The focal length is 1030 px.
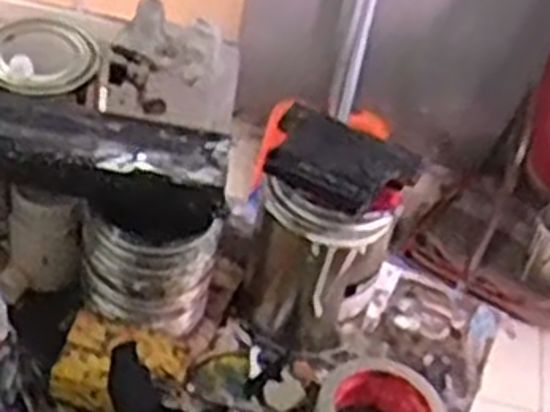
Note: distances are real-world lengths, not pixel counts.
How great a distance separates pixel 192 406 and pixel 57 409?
10.4 cm

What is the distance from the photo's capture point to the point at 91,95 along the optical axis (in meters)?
0.872

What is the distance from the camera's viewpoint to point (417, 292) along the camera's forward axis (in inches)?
38.17

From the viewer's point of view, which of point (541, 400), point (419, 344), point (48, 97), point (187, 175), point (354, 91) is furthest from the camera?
point (354, 91)

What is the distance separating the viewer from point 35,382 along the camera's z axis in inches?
31.49

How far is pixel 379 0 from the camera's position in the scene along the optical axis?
2307 mm

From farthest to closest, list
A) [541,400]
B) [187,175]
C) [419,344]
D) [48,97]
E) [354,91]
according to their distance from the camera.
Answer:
[354,91] → [541,400] → [419,344] → [48,97] → [187,175]

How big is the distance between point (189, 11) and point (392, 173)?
5.846 ft

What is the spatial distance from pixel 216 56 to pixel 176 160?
10.1 centimetres

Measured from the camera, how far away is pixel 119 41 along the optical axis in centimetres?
82.7

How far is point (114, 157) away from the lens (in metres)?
0.758

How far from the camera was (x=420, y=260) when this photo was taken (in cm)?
218.1

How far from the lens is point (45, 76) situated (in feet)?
2.761

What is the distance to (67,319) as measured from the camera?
85.1 cm

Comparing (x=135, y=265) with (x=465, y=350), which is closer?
(x=135, y=265)

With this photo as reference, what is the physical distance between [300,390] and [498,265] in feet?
4.560

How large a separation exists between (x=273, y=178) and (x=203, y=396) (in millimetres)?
176

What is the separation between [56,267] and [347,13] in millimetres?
1575

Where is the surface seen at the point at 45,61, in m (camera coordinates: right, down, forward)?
(-0.197, -0.125, 0.869)

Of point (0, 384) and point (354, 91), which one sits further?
point (354, 91)

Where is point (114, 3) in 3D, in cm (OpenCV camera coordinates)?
(-40.1, -50.8, 255.5)

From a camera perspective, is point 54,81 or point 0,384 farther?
point 54,81

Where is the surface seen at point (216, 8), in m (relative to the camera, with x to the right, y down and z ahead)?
(-0.143, -0.482, 2.506)
